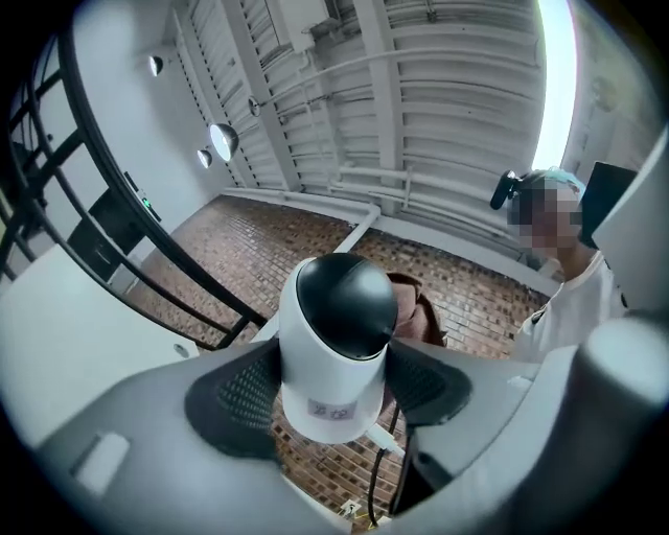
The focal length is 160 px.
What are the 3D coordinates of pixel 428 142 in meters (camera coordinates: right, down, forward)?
(0.935, -1.213, 1.204)

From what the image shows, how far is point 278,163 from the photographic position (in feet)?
7.519

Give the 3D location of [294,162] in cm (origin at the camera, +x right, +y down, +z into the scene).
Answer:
(-71.2, -182.2, 249.8)

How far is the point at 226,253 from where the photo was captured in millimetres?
2044

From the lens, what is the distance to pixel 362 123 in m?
1.421

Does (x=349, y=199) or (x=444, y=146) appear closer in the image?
(x=444, y=146)

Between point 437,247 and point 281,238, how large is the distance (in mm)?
1768

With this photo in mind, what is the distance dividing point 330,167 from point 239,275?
6.307 ft

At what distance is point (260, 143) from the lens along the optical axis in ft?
8.541

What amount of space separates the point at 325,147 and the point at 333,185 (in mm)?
653

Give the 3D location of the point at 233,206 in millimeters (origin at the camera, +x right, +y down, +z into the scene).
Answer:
(-2404, -1387, 3291)

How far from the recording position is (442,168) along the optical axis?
129.8cm

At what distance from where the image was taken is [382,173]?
1.397m

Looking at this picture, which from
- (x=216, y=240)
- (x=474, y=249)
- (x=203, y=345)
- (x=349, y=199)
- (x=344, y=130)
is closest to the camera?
(x=203, y=345)

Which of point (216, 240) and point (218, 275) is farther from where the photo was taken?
point (216, 240)

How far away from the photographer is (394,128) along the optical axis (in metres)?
1.086

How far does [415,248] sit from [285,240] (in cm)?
145.9

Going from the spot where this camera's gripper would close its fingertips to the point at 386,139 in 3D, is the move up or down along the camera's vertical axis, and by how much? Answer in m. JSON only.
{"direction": "up", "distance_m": 1.193}

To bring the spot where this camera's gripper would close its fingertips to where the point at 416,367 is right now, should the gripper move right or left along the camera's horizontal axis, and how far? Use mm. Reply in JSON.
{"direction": "right", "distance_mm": 29}

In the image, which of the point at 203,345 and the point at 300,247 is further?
the point at 300,247

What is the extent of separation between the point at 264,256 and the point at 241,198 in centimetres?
284.3

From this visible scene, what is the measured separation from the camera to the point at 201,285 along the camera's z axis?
748mm

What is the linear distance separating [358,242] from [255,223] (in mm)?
1798

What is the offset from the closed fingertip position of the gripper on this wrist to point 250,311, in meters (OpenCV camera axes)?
(-0.632, 0.304, 0.963)

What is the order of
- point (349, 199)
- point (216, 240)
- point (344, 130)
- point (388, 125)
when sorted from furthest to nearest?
point (216, 240)
point (349, 199)
point (344, 130)
point (388, 125)

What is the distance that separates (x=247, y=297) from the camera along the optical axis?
56.99 inches

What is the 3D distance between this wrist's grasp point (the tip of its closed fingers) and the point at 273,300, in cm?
140.6
